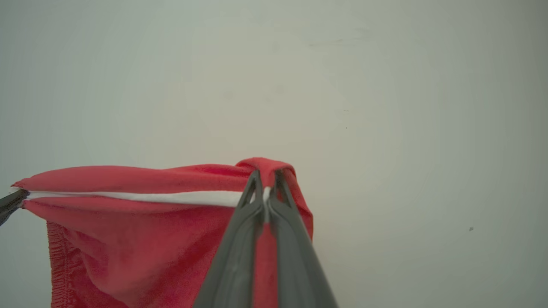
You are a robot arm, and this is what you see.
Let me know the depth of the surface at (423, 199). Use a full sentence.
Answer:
In this image, the depth of the surface at (423, 199) is roughly 0.308m.
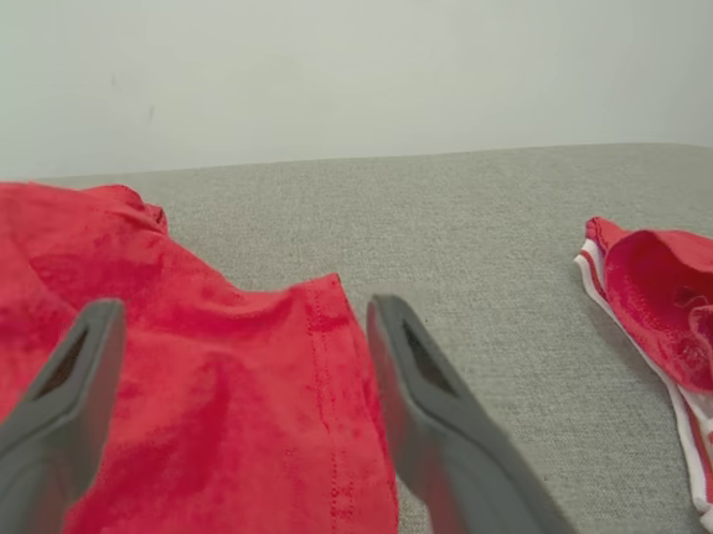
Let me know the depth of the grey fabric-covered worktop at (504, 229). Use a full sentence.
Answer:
In this image, the depth of the grey fabric-covered worktop at (504, 229) is roughly 0.361m.
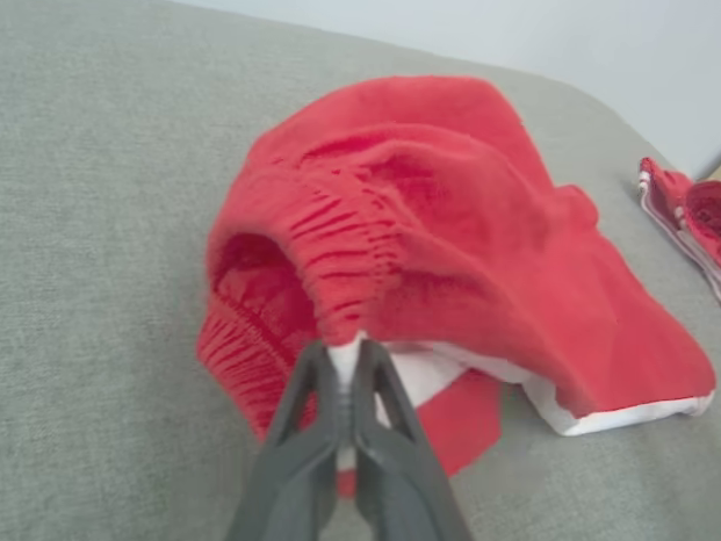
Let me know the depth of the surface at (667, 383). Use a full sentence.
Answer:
In this image, the depth of the surface at (667, 383) is roughly 0.286m.
